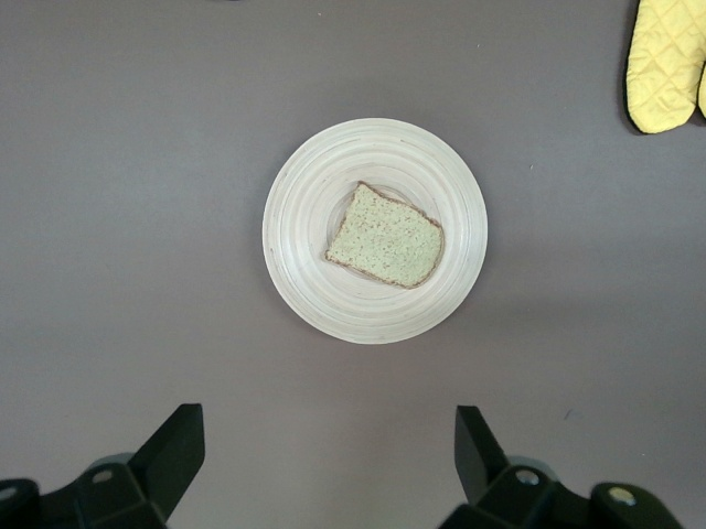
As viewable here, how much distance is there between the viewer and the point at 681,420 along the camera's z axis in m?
0.648

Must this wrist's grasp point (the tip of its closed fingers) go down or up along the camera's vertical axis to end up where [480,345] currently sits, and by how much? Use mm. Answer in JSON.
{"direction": "down", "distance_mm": 50}

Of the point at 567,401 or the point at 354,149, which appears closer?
the point at 354,149

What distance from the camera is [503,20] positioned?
0.576 metres

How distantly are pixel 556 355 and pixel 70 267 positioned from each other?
71.7 cm

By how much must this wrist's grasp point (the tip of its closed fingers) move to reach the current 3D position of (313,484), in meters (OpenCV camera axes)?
(-0.054, 0.264, 0.481)

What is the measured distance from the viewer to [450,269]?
0.589 meters

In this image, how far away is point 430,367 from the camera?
0.628 m

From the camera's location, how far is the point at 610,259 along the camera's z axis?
0.617m

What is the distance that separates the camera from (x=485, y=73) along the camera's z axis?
1.917 feet

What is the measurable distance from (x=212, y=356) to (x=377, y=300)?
0.834 feet

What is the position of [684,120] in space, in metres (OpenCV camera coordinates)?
(0.448, -0.203, 0.579)

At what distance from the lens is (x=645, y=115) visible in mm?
580

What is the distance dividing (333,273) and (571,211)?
1.157 feet

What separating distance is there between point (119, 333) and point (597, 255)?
0.702 metres

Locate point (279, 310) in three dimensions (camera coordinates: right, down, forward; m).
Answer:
(-0.111, 0.059, 0.620)

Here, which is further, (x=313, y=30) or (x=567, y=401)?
(x=567, y=401)

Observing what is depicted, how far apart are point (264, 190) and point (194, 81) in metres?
0.173

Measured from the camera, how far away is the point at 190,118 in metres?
0.584

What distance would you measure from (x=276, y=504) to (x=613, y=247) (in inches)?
24.89

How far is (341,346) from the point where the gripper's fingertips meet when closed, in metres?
0.461

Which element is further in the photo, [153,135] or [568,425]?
[568,425]

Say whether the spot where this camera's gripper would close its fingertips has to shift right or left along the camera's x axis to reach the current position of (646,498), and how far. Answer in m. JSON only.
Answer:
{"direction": "right", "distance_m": 0.076}

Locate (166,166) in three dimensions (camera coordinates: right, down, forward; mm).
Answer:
(-264, -142, 591)

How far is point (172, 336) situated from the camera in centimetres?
61.7
